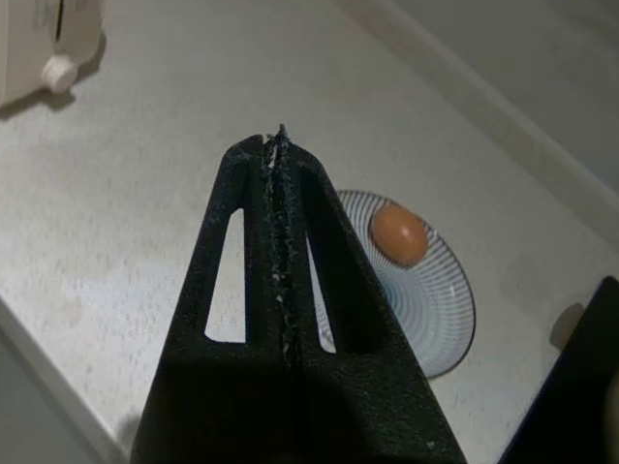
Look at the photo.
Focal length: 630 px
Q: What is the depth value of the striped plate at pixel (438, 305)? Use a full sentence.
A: The picture puts the striped plate at pixel (438, 305) at a depth of 59.6 centimeters.
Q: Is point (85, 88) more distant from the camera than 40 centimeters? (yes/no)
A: Yes
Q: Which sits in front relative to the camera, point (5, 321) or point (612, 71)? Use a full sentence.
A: Checking point (5, 321) against point (612, 71), the one with less depth is point (5, 321).
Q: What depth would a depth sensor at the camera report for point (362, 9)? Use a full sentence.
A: Point (362, 9) appears at a camera distance of 80.4 centimeters.
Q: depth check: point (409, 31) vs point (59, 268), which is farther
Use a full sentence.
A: Of point (409, 31) and point (59, 268), the more distant from the viewpoint is point (409, 31).
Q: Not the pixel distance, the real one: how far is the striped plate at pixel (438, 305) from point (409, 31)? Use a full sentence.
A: Measured in 3D, the distance from the striped plate at pixel (438, 305) to point (409, 31) is 37.7 centimeters.
